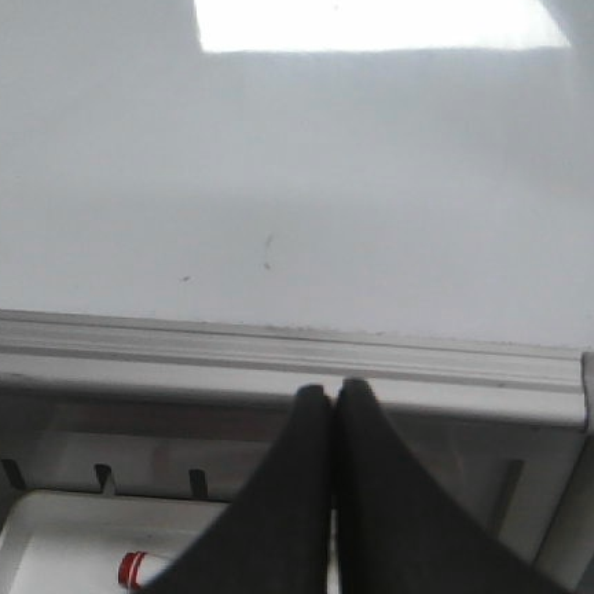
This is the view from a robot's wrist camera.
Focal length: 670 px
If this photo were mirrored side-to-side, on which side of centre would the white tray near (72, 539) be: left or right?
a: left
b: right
b
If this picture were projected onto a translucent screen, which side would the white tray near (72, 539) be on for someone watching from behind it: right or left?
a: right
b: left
a
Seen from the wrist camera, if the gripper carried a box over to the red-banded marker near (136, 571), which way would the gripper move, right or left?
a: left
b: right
a
